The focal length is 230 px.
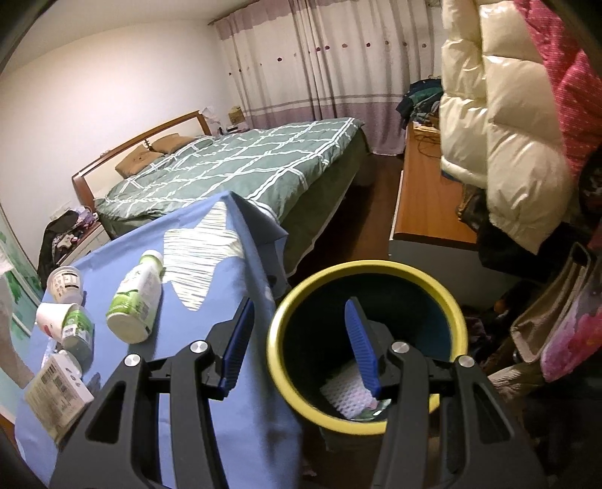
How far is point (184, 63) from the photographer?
214.7 centimetres

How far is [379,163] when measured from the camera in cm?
251.7

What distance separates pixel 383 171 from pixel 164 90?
113.96 inches

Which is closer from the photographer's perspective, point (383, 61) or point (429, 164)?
point (429, 164)

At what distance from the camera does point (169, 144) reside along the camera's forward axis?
2.187 metres

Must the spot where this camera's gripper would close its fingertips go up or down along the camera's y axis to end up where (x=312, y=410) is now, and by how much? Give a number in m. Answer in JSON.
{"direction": "down", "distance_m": 0.121}

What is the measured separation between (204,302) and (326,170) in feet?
3.682

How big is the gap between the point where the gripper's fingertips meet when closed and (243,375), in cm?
10.9

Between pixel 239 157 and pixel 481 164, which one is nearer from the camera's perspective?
pixel 481 164

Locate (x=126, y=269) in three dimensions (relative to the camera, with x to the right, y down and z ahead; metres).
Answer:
(-0.333, 0.045, 0.355)

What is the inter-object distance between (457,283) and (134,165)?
8.824 ft

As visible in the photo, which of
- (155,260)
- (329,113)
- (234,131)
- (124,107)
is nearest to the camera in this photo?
(155,260)

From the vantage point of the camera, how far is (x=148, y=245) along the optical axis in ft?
1.311

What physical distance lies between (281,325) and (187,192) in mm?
1119

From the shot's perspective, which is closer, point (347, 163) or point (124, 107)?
point (347, 163)

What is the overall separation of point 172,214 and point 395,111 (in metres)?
2.723

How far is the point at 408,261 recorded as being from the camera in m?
0.587

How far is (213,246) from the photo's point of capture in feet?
1.146

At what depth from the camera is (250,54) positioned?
2394mm

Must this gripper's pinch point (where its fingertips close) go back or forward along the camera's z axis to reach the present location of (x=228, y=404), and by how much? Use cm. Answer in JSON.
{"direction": "forward", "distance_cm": 2.9}

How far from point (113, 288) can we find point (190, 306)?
0.690 ft

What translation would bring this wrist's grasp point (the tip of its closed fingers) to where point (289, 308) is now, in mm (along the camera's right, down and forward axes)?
(-12, 44, 163)

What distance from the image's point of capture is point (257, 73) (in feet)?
8.405

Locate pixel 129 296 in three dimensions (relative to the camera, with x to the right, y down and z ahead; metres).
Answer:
(-0.195, 0.058, 0.210)

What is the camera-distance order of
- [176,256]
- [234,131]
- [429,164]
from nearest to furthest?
[176,256] → [429,164] → [234,131]

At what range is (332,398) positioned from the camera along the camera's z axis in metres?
0.337

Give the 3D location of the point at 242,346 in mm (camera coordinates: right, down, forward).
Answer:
(-24, 43, 91)
